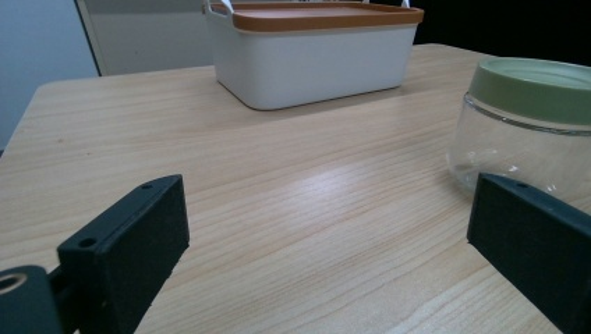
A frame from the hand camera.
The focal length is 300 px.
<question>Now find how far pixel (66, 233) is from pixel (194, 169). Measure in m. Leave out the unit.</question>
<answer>0.112</answer>
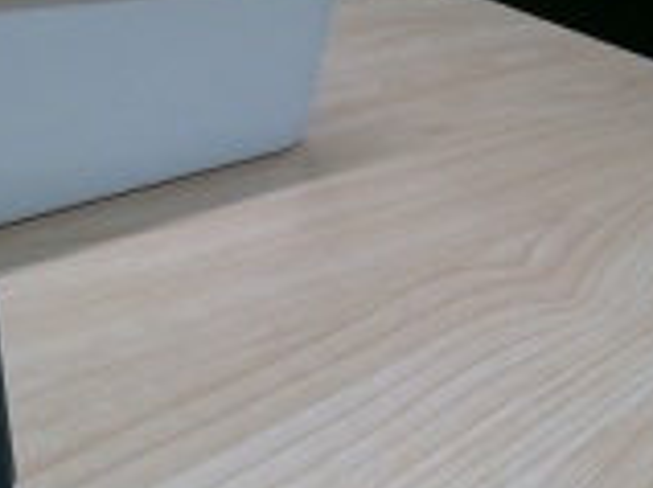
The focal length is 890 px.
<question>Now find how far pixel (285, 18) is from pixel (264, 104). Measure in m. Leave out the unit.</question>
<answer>0.044</answer>
